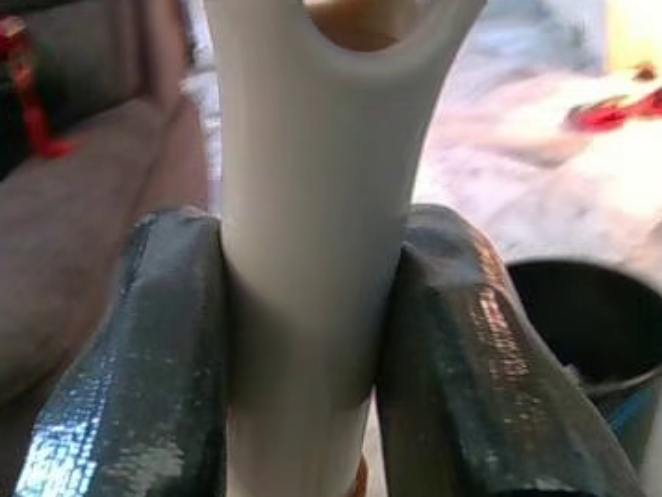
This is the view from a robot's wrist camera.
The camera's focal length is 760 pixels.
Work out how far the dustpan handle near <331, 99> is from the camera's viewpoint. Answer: 2.7 inches.
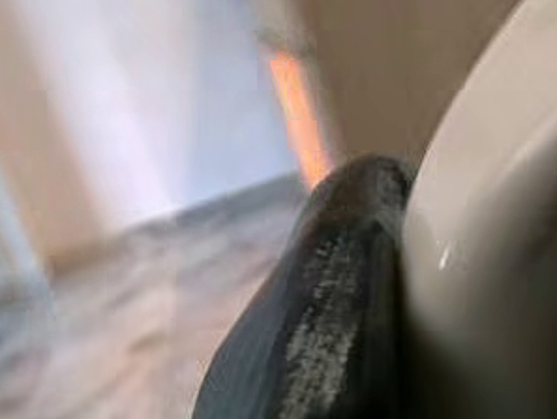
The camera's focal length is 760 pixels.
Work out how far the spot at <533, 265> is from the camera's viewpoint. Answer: 2.4 inches.
